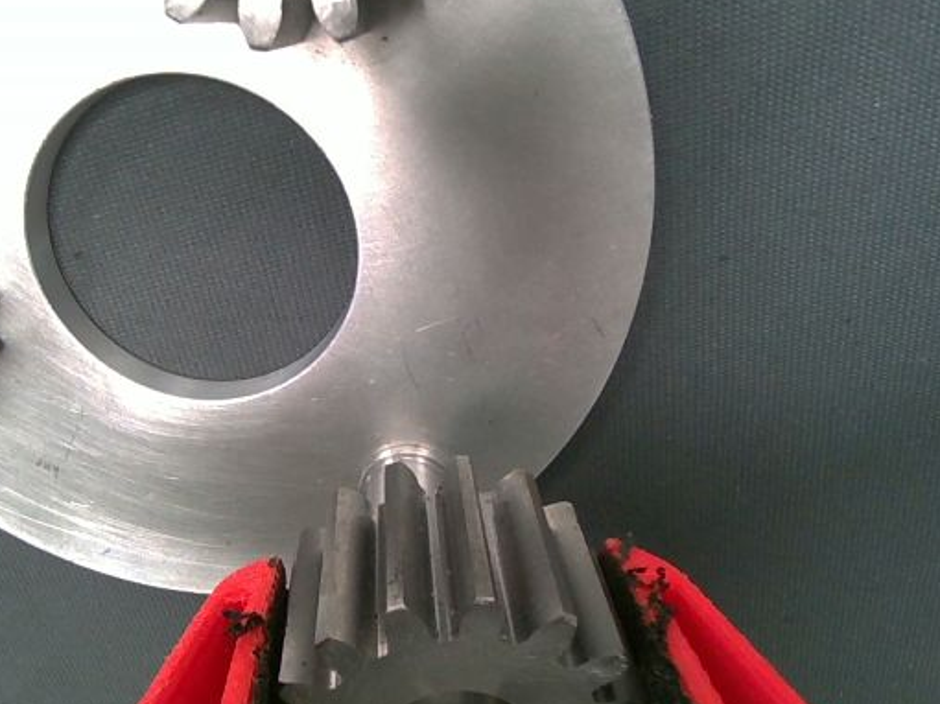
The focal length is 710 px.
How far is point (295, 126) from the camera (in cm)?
10.4
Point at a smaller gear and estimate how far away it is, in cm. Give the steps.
Position in the image: (454, 677)
Endpoints: (286, 637), (620, 637)
Size in pixels = 620 - 286 = 334 px
Real size ≈ 3.6 cm
Depth = focal length * real size / size in pixels = 710 * 3.6 / 334 = 7.7 cm
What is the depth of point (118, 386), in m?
0.118
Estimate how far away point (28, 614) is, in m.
0.153
